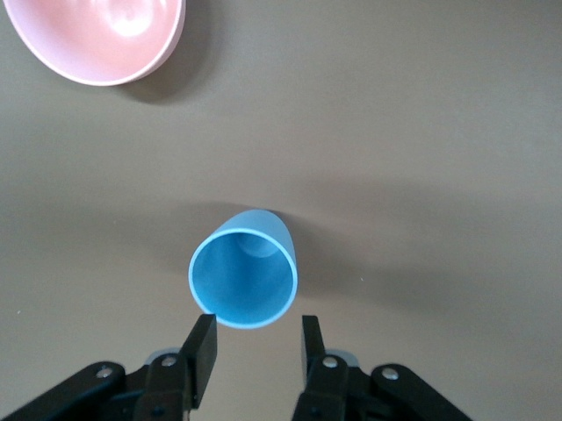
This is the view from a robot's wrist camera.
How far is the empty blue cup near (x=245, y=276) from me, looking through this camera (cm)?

31.8

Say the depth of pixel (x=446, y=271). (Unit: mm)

345

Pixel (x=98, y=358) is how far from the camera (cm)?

39.6

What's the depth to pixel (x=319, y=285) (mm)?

356

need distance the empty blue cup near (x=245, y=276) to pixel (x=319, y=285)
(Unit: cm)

8.4

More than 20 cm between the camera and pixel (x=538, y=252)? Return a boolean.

True

